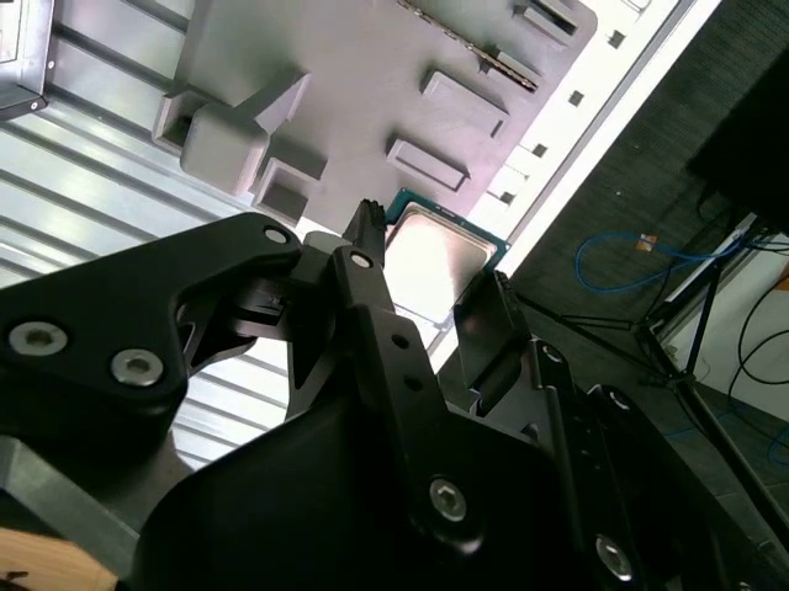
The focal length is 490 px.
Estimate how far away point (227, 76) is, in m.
0.310
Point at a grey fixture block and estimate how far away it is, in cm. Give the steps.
Pixel: (445, 91)
Endpoints: (426, 80), (502, 126)
Apparent size = √((502 - 426)² + (126 - 80)²) = 89 px
True size ≈ 5.7 cm
Distance from the camera = focal length · true size / apparent size = 490 · 5.7 / 89 = 31.4 cm
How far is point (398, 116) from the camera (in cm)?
32.1
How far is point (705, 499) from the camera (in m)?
0.097
